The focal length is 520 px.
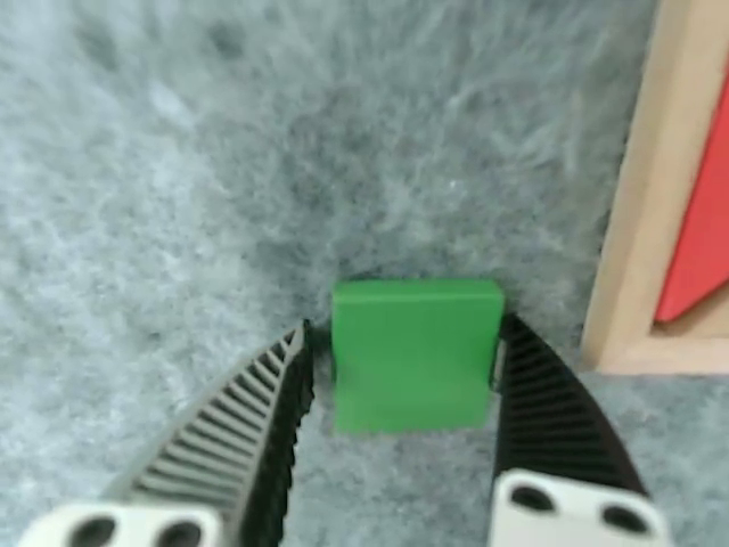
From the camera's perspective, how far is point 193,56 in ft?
0.32

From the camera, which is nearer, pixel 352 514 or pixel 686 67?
pixel 686 67

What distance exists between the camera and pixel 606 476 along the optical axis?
0.08m

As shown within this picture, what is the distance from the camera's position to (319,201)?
11.0 centimetres

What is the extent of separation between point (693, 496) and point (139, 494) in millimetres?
152

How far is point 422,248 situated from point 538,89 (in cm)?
3.9

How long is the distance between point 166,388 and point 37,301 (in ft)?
0.12

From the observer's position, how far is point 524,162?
4.20 inches

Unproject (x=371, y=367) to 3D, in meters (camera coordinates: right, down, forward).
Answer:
(0.004, 0.023, 0.121)

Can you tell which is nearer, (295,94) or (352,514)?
(295,94)

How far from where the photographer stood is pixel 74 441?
0.14m

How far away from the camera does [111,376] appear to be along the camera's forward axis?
0.13m

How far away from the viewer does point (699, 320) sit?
121mm

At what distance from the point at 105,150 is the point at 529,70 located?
0.09 meters

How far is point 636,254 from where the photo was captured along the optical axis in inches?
4.43

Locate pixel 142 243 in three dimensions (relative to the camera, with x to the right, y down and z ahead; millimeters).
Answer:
(-47, -6, 115)

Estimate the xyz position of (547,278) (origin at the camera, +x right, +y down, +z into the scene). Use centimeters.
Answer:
(4.4, 0.2, 11.9)

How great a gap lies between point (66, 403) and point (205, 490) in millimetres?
80

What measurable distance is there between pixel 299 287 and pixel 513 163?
54mm

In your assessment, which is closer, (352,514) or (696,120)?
(696,120)

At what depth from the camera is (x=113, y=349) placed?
0.13 m
